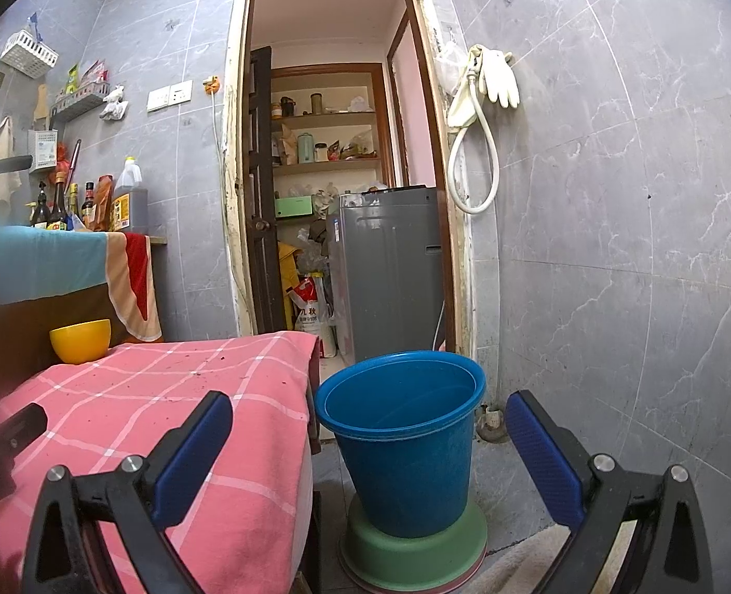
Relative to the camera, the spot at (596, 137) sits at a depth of 48 centimetres.
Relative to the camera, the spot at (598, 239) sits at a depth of 54 centimetres.
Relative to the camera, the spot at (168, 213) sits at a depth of 83 centimetres.
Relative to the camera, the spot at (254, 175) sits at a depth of 164 centimetres.
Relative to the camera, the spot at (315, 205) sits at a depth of 203 centimetres.
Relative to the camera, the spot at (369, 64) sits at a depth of 196 centimetres.
